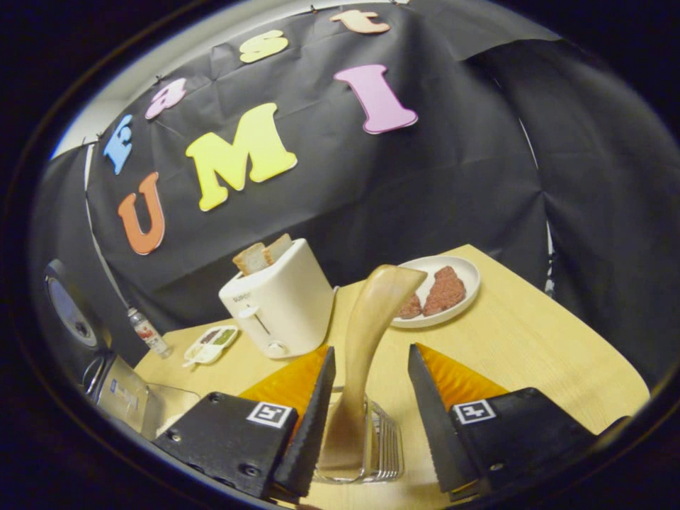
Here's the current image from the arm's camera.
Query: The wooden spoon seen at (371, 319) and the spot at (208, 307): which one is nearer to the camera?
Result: The wooden spoon seen at (371, 319)
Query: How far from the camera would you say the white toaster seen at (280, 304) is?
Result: 0.332 metres
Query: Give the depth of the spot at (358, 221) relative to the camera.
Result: 0.663 metres
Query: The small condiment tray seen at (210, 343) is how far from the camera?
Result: 0.483 metres
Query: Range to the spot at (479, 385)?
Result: 0.077 metres
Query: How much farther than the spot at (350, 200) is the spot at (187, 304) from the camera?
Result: 0.107 metres
